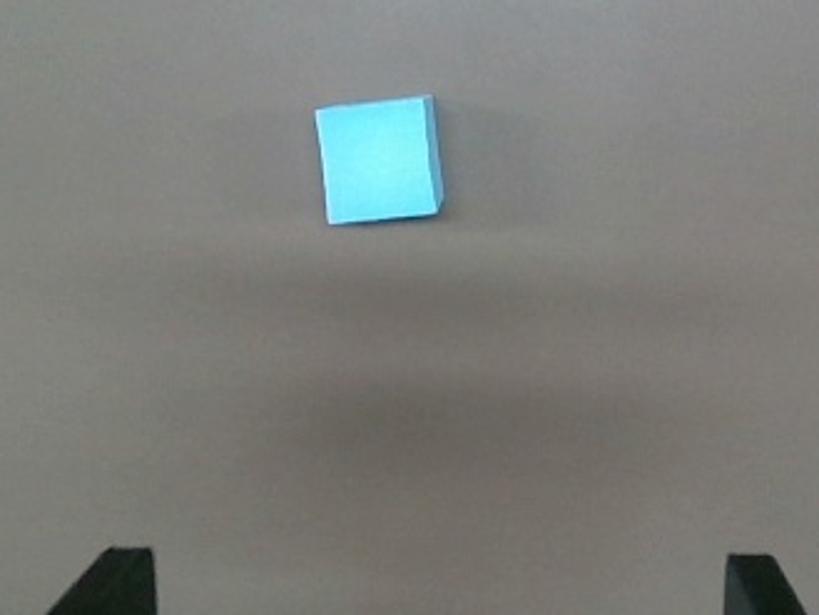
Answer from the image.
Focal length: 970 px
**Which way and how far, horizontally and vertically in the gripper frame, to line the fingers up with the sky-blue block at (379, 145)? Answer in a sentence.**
To center the sky-blue block at (379, 145) on the tool axis, the gripper moves 5.7 centimeters to the left and 6.4 centimeters up.

